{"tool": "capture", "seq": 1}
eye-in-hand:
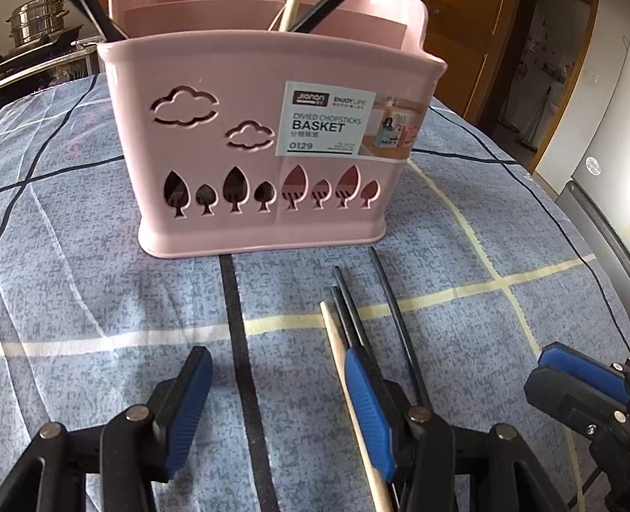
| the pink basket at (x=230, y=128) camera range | 11.1 cm |
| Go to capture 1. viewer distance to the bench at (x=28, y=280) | 11.4 cm |
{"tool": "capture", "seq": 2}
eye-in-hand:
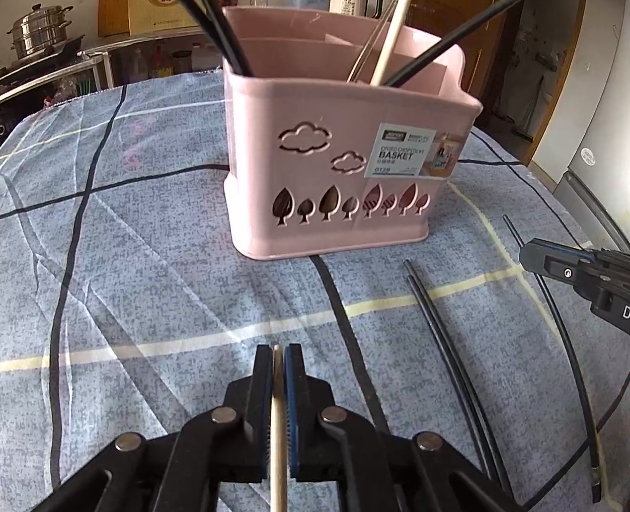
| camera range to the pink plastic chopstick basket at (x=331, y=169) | 15.9 cm |
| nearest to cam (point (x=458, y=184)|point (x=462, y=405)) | point (x=462, y=405) |
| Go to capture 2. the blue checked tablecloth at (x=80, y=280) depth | 15.1 cm |
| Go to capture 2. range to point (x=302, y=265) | 18.8 cm |
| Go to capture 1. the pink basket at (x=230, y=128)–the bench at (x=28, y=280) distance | 13.6 cm |
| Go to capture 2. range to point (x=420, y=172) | 17.8 cm |
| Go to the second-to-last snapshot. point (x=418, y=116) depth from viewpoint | 12.8 cm |
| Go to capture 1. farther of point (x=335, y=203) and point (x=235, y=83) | point (x=335, y=203) |
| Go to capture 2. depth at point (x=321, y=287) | 17.8 cm |
